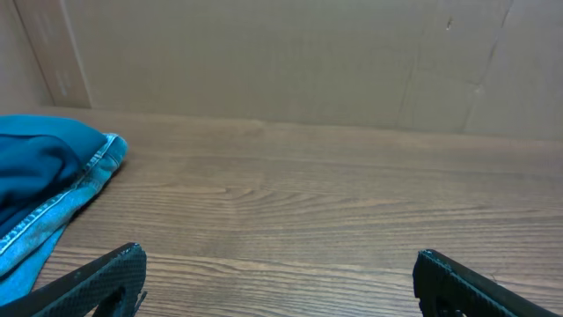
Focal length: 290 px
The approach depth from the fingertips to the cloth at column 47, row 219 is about 0.164 metres.
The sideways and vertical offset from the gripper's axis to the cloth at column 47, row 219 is 0.242 metres left and 0.114 metres down.
